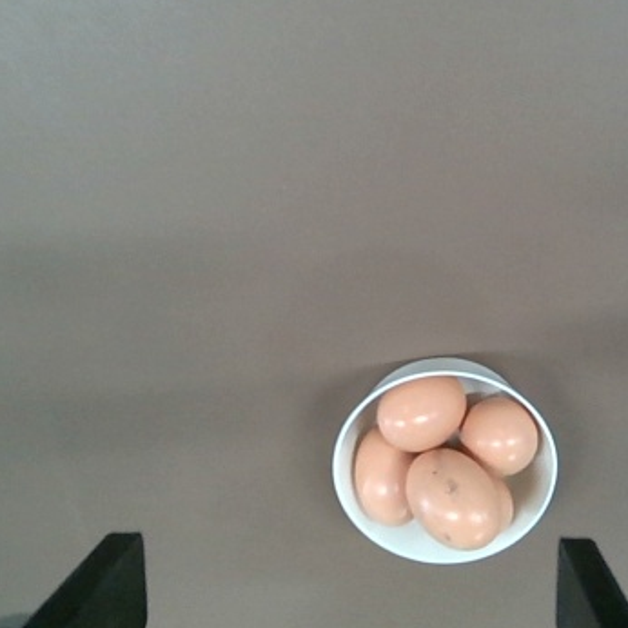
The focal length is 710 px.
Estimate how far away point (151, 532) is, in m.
0.451
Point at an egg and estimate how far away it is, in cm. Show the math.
Position in the image: (421, 411)
Endpoints: (379, 428), (465, 399)
Size in the image = √((465 - 379)² + (428 - 399)²) = 91 px
True size ≈ 4.9 cm
Distance = focal length × true size / size in the image = 710 × 4.9 / 91 = 38.2 cm
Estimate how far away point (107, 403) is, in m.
0.422
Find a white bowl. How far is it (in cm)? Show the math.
Position in the image: (534, 485)
Endpoints: (371, 539), (517, 393)
Size in the image = √((517 - 371)² + (539 - 393)²) = 206 px
True size ≈ 11.5 cm
Distance = focal length × true size / size in the image = 710 × 11.5 / 206 = 39.6 cm
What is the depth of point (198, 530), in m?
0.450
